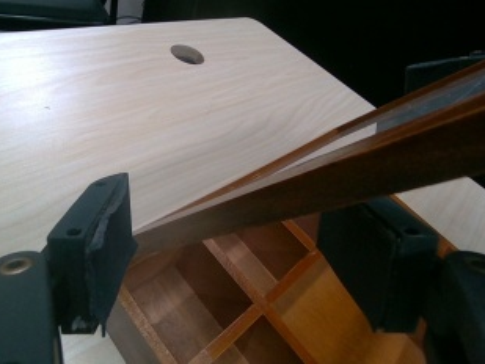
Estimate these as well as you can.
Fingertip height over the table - 14cm
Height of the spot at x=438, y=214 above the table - 0cm
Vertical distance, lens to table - 22cm
